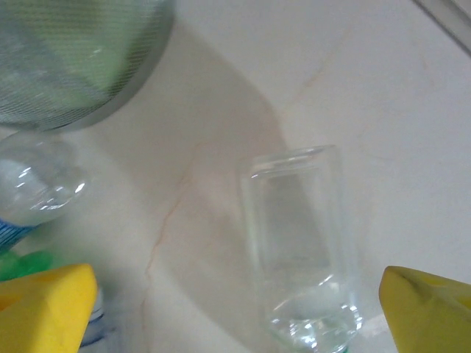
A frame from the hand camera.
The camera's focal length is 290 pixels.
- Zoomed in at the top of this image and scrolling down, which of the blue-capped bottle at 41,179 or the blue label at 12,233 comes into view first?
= the blue-capped bottle
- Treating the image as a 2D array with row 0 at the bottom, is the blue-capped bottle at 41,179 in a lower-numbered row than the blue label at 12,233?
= no
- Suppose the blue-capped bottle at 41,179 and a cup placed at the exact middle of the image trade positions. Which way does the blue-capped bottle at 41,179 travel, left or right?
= right
